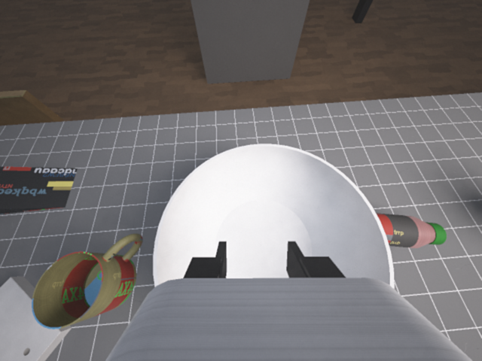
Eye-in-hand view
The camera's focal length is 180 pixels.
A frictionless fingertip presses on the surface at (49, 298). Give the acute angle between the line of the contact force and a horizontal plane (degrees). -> 0
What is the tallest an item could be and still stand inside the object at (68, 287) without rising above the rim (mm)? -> 66
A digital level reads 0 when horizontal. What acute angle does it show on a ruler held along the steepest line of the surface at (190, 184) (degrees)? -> 81
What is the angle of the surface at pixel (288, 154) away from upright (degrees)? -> 8
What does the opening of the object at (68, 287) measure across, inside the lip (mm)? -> 68
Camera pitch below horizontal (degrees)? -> 65
